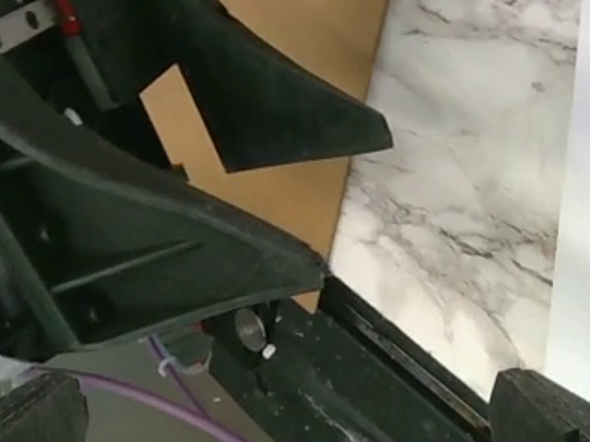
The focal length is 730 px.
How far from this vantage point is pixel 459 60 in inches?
12.64

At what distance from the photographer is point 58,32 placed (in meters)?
0.259

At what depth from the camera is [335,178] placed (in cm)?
39.1

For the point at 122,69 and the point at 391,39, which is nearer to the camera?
the point at 122,69

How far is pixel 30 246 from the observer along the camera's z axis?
212mm

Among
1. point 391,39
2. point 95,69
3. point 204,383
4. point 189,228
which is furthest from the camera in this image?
point 204,383

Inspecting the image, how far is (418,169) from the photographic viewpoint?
353mm

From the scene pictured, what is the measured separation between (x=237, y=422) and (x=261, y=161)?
285mm

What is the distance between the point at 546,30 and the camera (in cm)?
28.9

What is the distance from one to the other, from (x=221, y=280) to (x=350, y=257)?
193mm

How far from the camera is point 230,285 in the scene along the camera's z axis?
0.710 ft

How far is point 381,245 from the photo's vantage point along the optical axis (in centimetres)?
38.3

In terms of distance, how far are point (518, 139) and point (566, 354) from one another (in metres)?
0.097

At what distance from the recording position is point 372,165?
0.374 metres

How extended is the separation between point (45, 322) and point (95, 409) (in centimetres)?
54.6

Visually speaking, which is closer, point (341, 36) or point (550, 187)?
point (550, 187)

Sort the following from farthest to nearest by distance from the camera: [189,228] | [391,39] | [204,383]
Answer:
1. [204,383]
2. [391,39]
3. [189,228]

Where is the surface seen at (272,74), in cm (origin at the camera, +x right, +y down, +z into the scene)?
(-0.8, -5.5, 28.5)

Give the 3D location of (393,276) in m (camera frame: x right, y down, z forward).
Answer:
(0.052, 0.030, 0.383)

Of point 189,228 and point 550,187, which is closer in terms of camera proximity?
point 189,228

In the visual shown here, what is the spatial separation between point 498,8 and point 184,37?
0.128 metres

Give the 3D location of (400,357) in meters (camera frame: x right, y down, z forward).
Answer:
(0.059, 0.076, 0.397)

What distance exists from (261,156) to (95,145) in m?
0.109
